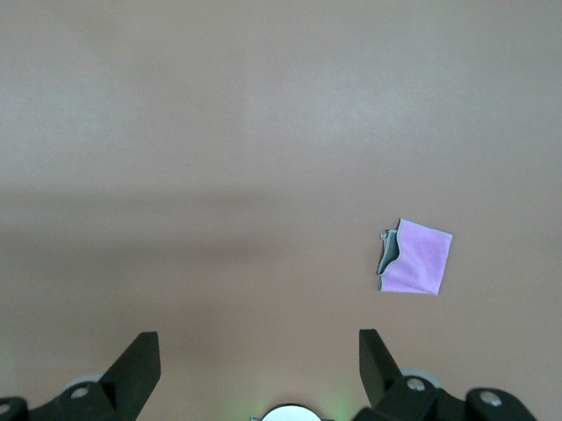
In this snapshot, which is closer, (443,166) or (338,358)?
(443,166)

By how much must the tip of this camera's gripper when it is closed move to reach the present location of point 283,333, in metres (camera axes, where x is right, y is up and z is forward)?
(0.011, -0.194, 0.543)

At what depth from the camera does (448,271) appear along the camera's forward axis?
66.9 centimetres

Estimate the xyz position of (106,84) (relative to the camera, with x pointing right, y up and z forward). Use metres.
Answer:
(-0.324, 0.234, 0.619)

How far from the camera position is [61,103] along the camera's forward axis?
0.627 metres

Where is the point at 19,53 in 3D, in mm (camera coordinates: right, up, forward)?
(-479, 287, 613)

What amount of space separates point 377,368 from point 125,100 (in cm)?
65.5

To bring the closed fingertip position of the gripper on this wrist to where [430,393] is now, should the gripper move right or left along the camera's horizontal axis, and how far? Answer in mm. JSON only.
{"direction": "right", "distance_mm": 55}

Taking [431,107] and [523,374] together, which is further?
[523,374]

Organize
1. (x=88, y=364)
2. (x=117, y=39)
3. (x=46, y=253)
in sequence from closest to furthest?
(x=117, y=39) < (x=46, y=253) < (x=88, y=364)

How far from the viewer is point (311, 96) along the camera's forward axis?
0.612 meters

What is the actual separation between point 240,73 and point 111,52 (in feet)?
0.777

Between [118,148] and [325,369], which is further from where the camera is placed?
[325,369]

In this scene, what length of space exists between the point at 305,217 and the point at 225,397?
0.440 metres

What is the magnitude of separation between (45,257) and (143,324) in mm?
240

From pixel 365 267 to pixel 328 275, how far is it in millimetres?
75

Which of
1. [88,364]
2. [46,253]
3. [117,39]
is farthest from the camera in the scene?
[88,364]

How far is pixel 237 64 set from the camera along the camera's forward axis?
1.987 ft

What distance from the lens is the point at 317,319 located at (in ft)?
2.292

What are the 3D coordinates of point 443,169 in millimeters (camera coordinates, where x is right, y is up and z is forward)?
(299, 79, 630)

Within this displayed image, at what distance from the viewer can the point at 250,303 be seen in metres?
0.696

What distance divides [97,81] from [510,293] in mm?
895

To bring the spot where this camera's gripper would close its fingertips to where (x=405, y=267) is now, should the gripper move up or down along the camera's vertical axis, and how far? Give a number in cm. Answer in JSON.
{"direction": "down", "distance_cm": 5.1}

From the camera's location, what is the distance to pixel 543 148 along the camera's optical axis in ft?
2.018

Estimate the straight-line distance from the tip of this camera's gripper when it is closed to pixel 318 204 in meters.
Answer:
0.500

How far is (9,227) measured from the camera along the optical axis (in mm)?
674

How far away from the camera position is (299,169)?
63.9cm
